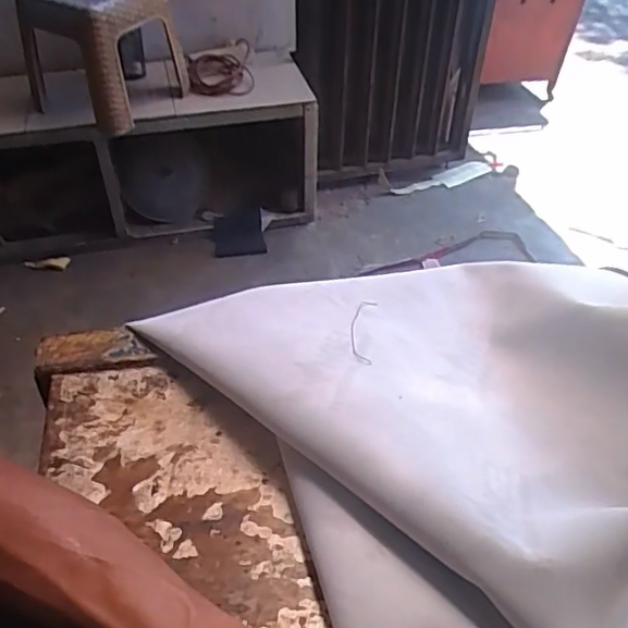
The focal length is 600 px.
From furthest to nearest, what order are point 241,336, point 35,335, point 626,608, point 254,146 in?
point 254,146, point 35,335, point 241,336, point 626,608

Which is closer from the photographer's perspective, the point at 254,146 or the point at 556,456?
the point at 556,456

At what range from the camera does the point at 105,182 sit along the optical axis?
1645 mm

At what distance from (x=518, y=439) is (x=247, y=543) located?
223 millimetres

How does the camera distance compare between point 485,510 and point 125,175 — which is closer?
point 485,510

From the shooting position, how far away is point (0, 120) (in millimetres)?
1528

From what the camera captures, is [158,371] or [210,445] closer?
[210,445]

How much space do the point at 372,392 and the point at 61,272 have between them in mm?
1439

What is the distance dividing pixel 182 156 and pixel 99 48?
1.229ft

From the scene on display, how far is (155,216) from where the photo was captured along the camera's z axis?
1814 millimetres

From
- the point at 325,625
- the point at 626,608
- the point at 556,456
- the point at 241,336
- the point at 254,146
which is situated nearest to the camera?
the point at 626,608

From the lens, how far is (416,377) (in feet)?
1.617

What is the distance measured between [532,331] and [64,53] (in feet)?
4.896

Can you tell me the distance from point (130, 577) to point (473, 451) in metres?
0.249

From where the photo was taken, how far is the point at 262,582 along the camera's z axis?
1.288ft

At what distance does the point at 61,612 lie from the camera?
1.046 feet

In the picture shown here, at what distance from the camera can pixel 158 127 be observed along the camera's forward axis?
157.4 centimetres

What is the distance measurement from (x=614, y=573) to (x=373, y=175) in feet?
6.779

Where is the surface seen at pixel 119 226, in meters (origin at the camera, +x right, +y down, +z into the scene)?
(-0.574, -0.255, 1.783)

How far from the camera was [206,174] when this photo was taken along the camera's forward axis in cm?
175.9

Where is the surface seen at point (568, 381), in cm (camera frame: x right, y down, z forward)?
(21.3, 5.7, 51.1)

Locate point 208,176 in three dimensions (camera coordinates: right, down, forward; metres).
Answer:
(-0.306, -0.394, 1.770)

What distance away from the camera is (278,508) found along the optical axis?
0.436 m
